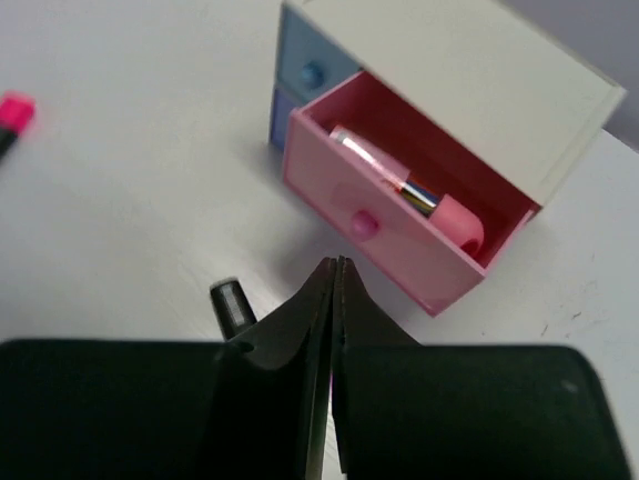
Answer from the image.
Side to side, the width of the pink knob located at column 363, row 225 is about 0.7 inches.
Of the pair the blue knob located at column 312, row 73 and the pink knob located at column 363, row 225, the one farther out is the blue knob.
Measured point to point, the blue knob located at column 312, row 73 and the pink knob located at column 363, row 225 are 5.1 inches apart.
